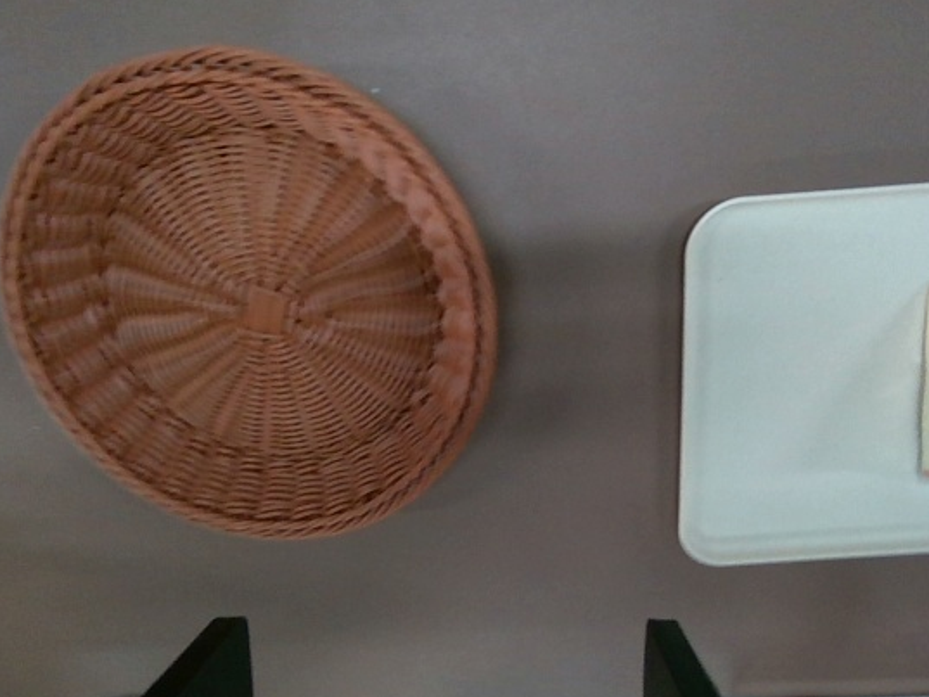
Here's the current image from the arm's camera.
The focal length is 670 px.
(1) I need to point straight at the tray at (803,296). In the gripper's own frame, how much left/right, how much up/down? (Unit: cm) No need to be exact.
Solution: right 21 cm; up 8 cm
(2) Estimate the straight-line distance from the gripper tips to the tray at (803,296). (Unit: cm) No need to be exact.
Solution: approx. 37 cm
